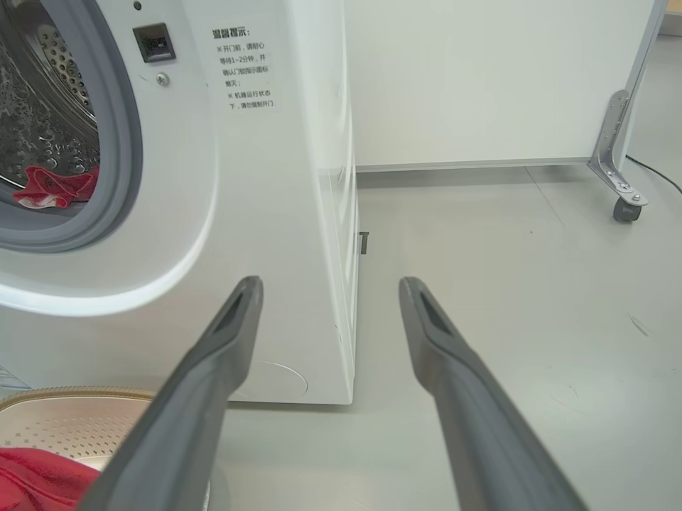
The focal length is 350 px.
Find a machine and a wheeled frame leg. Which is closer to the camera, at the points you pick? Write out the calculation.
Machine: pixel (182, 94), depth ≈ 23.0 cm
Wheeled frame leg: pixel (602, 164), depth ≈ 78.0 cm
Compare the depths: 23.0 < 78.0
Closer: machine
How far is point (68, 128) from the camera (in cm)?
58.2
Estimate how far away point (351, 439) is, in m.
0.446
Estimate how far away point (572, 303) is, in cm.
57.6
